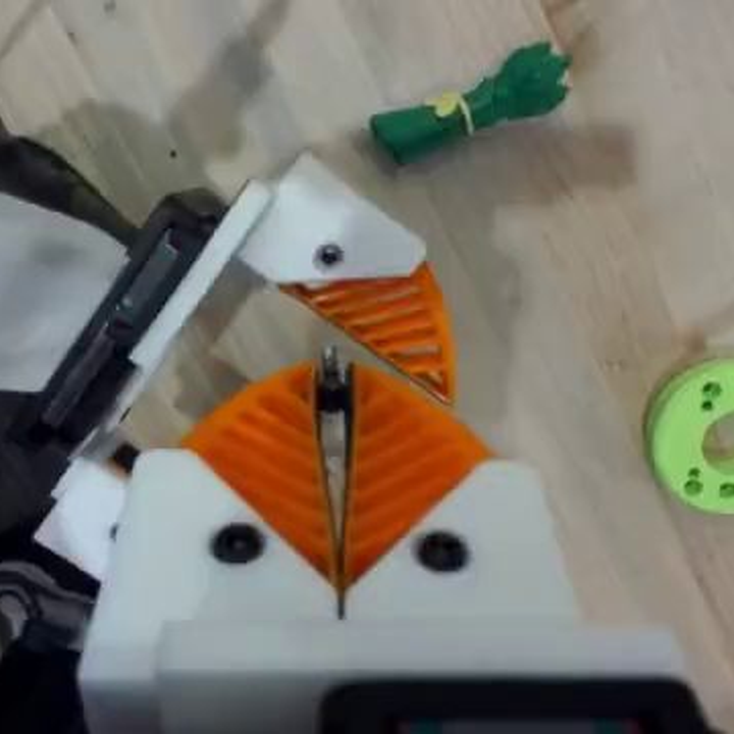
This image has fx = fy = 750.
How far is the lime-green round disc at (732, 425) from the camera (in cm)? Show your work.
Actual size ~ 9.0 cm
Opposite edges: (732, 357), (732, 512)
Size in pixels = 512 - 357 = 155 px
Distance from the camera = focal length * actual size / size in pixels = 750 * 9.0 / 155 = 43.5 cm
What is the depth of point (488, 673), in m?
0.101
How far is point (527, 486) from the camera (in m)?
0.149
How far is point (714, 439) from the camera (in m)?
0.431
